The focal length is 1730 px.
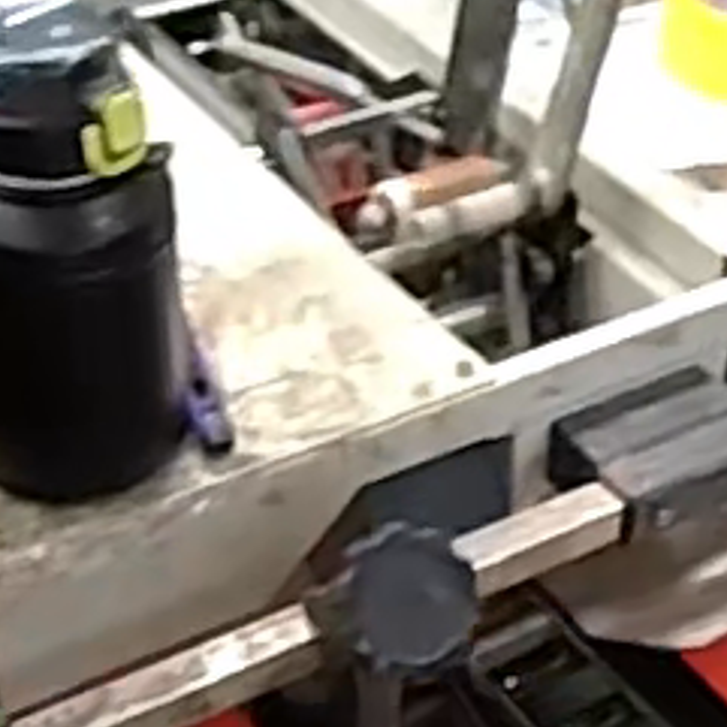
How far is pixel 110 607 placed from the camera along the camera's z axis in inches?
29.93

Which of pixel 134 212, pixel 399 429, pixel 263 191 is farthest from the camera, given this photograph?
pixel 263 191

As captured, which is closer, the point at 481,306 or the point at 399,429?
the point at 399,429

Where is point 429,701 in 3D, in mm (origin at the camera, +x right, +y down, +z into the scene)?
(50, 254, 1289)

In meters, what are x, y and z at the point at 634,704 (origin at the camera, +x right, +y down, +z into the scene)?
(0.200, 0.251, 1.261)

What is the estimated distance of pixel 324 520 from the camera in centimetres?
81.1

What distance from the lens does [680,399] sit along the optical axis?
862mm

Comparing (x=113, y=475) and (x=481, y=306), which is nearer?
(x=113, y=475)

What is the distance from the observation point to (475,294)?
1.029m

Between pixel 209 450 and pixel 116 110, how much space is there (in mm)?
175

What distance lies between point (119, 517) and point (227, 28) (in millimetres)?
585

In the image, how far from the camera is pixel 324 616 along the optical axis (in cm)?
75.8

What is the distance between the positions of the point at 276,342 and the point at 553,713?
0.524m

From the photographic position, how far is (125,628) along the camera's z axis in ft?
2.547

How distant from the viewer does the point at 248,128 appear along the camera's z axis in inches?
41.64

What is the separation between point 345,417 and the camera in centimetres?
80.9

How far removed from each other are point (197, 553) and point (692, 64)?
0.458 metres

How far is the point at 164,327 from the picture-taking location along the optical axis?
0.754 m

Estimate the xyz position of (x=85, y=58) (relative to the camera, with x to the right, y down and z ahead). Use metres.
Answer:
(-0.107, -0.117, 0.679)

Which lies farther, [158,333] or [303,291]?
[303,291]

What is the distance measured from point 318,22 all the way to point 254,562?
1.645 ft

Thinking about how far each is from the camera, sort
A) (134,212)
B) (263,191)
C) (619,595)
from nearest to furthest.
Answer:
(134,212) → (619,595) → (263,191)

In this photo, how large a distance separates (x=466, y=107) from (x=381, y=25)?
0.182 meters
